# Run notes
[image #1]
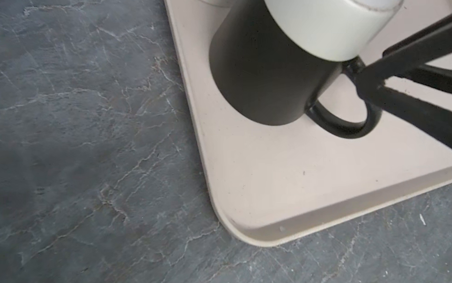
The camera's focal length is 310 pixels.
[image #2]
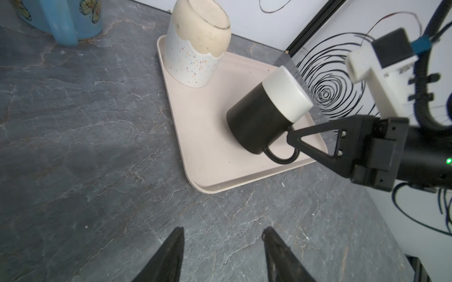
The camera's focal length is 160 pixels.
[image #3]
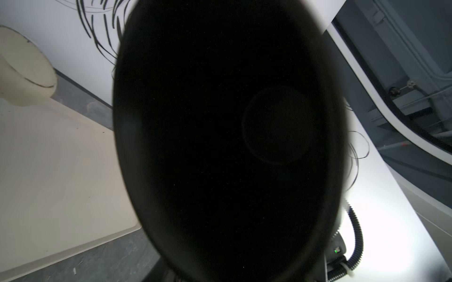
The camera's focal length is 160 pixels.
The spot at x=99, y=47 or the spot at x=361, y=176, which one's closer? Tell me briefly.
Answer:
Looks like the spot at x=99, y=47.
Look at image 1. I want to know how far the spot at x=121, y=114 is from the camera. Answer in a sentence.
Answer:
I'd say 0.192 metres.
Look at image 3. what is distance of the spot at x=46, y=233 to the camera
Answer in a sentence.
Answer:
I'd estimate 0.226 metres.
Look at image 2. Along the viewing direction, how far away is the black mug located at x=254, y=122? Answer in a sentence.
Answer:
It's about 0.226 metres away.
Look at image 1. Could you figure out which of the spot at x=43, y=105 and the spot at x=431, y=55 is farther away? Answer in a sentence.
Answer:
The spot at x=43, y=105 sits farther back.
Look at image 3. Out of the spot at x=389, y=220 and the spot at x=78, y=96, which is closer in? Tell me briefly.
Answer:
the spot at x=78, y=96
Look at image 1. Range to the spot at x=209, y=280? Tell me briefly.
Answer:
0.179 metres or so.
